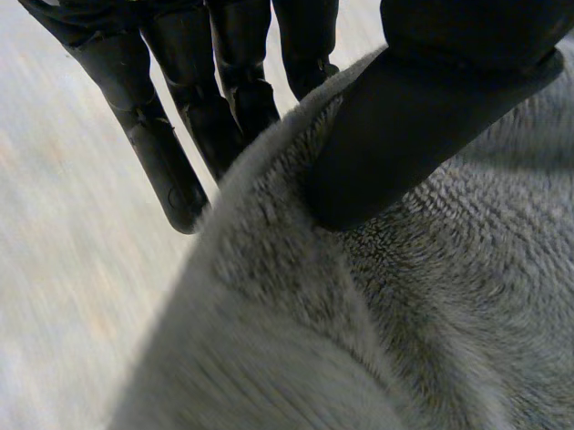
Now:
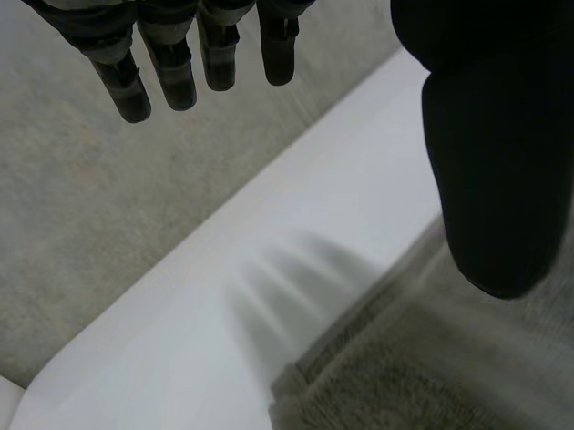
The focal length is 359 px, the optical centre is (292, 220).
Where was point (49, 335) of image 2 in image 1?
out of view
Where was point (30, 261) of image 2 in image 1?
[22, 402]
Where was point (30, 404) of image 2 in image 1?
out of view
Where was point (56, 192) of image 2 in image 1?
[68, 340]
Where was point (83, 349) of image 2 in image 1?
out of view
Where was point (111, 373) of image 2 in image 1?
out of view
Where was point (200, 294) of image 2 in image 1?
out of view
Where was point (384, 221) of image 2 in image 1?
out of view
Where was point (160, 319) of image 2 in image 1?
out of view
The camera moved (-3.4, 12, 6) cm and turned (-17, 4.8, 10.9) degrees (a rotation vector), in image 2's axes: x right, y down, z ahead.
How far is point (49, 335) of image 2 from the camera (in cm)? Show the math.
In image 1: out of view, so can't triangulate
Estimated depth ≈ 49.1 cm
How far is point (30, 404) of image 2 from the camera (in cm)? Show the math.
In image 1: out of view, so can't triangulate
Estimated depth ≈ 41.7 cm
